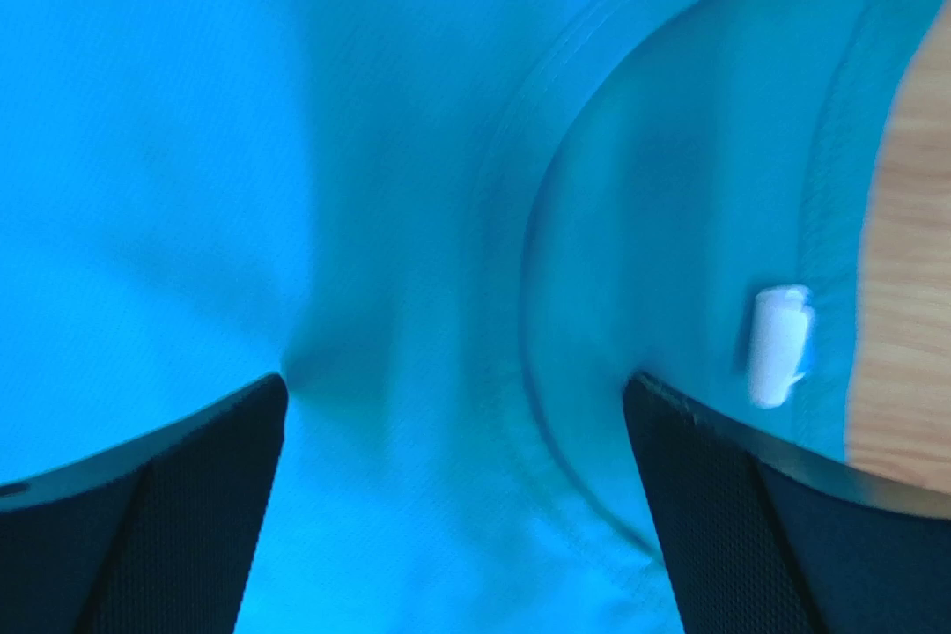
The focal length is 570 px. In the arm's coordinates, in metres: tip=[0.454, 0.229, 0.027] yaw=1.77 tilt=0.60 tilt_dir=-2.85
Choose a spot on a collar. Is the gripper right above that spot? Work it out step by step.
Collar: pixel (540, 264)
Spot straight below the gripper: (459, 377)
Gap right in the picture ≈ 0.020 m
Gap up in the picture ≈ 0.031 m
Picture right, in the arm's axes = (cos(yaw), sin(yaw)) = (cos(1.77), sin(1.77)) = (-0.198, 0.980)
Picture up, in the arm's axes = (-sin(yaw), cos(yaw)) = (-0.980, -0.198)
Move = gap right * picture right + gap up * picture up = 0.020 * (-0.198, 0.980) + 0.031 * (-0.980, -0.198) = (-0.034, 0.013) m
Target = tip + move = (0.454, 0.229) + (-0.034, 0.013) = (0.420, 0.242) m
Length of the move = sqrt((-0.034)^2 + 0.013^2) = 0.036 m
Lined up (within 0.02 m)? 0.036 >= 0.02, so no
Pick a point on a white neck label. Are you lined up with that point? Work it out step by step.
White neck label: pixel (779, 344)
Spot straight below the gripper: (459, 377)
Gap right in the picture ≈ 0.081 m
Gap up in the picture ≈ 0.011 m
Picture right, in the arm's axes = (cos(yaw), sin(yaw)) = (cos(1.77), sin(1.77)) = (-0.198, 0.980)
Picture up, in the arm's axes = (-sin(yaw), cos(yaw)) = (-0.980, -0.198)
Move = gap right * picture right + gap up * picture up = 0.081 * (-0.198, 0.980) + 0.011 * (-0.980, -0.198) = (-0.027, 0.077) m
Target = tip + move = (0.454, 0.229) + (-0.027, 0.077) = (0.427, 0.306) m
Length of the move = sqrt((-0.027)^2 + 0.077^2) = 0.082 m
Lined up (within 0.02 m)? 0.082 >= 0.02, so no
